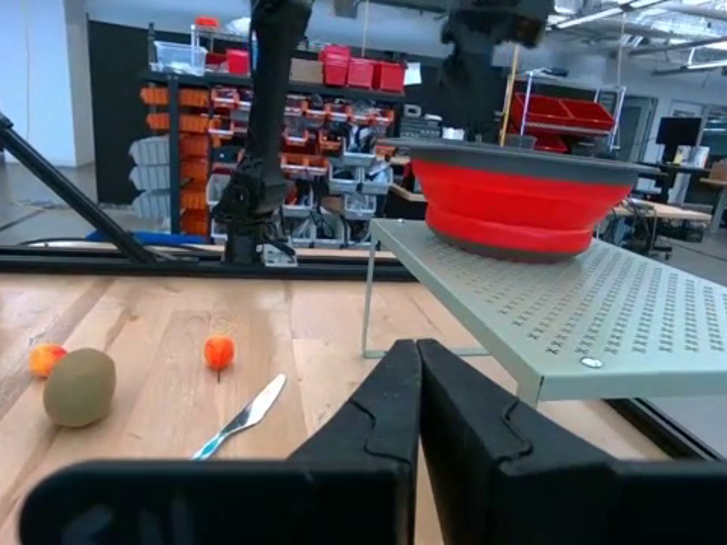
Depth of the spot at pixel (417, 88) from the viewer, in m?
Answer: ~4.980 metres.
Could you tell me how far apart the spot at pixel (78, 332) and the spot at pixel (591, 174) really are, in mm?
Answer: ~525 millimetres.
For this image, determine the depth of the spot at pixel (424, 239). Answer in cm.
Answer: ~42.6 centimetres.
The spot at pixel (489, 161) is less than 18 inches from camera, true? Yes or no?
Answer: Yes.
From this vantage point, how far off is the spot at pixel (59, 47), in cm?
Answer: ~454.3 centimetres.
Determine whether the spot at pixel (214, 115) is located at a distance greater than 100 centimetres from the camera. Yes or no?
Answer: Yes.
